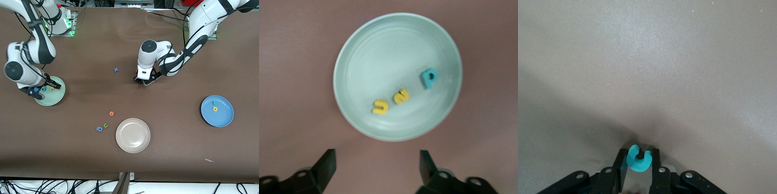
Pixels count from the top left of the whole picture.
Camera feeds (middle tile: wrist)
What's the actual width across the round green plate near (360, 61)?
A. 0.050 m
B. 0.395 m
C. 0.099 m
D. 0.198 m
D
Report the depth value at the round green plate near (360, 61).
A. 0.518 m
B. 0.240 m
B
